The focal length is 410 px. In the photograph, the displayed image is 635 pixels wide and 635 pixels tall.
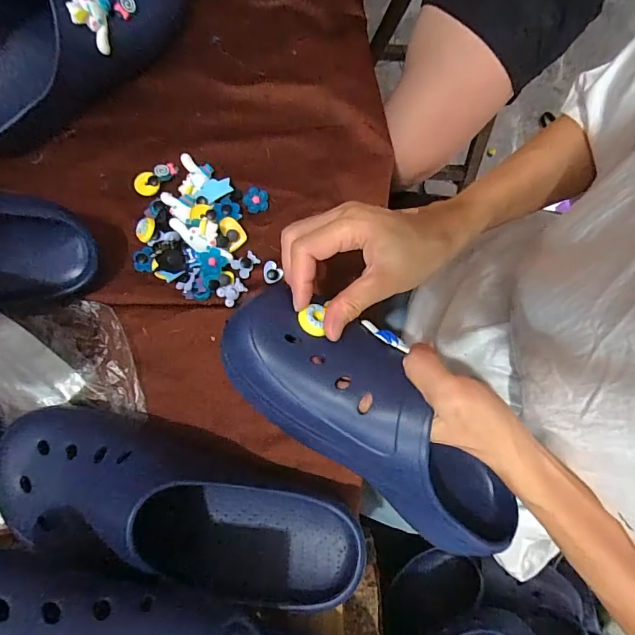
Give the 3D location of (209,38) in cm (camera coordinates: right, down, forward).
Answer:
(-11.6, -30.2, 44.0)

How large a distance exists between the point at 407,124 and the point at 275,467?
45.6 cm

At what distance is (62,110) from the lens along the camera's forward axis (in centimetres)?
43.5

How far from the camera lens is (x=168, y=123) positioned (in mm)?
428

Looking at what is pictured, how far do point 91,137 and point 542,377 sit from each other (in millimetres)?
484

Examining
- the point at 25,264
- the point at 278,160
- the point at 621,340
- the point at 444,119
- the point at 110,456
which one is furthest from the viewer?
the point at 444,119

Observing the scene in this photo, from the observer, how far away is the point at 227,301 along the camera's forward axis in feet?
1.267

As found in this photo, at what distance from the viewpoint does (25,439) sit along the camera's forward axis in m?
0.311

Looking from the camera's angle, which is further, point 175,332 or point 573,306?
point 175,332

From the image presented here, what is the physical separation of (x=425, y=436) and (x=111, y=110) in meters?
0.452

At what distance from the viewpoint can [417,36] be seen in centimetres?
52.9

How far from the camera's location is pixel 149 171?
410 mm

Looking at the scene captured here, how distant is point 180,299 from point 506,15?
571 millimetres

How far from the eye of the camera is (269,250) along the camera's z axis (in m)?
0.403

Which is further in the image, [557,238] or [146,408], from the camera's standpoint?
[146,408]

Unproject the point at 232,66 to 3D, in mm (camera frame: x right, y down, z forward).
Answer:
(-93, -274, 444)

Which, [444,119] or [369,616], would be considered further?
[444,119]

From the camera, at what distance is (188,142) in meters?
0.423

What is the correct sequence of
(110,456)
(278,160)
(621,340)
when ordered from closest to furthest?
(621,340) → (110,456) → (278,160)

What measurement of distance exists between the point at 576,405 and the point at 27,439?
38.6 cm

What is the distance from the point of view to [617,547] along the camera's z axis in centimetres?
25.8

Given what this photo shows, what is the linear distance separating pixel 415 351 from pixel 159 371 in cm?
24.2

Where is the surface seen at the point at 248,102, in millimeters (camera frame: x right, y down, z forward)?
(-74, -229, 433)
